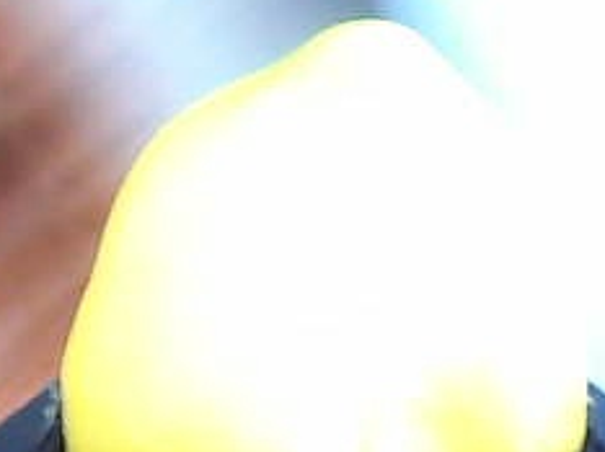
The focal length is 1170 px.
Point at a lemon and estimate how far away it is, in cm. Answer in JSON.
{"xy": [324, 365], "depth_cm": 9.8}
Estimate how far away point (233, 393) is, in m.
0.099
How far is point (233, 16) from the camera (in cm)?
30.3
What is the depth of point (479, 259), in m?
0.104
